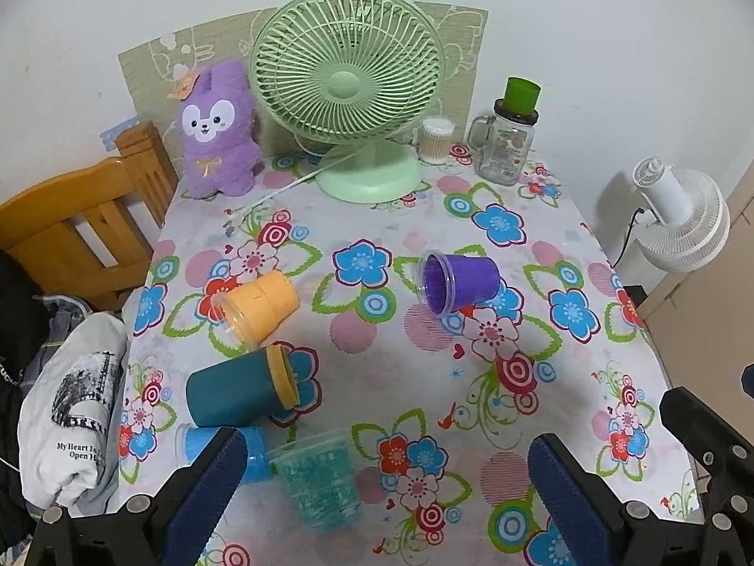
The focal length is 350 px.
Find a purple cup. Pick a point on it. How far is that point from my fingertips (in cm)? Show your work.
Where the fingertips would meet: pixel (384, 422), depth ≈ 13.1 cm
Purple cup: pixel (459, 283), depth ≈ 36.0 cm
Ahead = object depth − fingertip depth = 36.0 − 13.1 = 22.9 cm
Right of the fingertips ≈ 7.8 cm
Down from the fingertips ≈ -8.5 cm
Distance = √(ahead² + right² + down²) = √(22.9² + 7.8² + (-8.5)²) = 25.6 cm
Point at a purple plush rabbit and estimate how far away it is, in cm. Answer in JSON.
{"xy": [217, 133], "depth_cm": 42.2}
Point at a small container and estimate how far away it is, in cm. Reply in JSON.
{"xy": [434, 140], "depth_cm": 52.4}
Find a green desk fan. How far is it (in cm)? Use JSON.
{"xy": [351, 88], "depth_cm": 30.4}
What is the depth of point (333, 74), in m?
0.288
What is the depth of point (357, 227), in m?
0.481
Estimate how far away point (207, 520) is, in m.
0.080
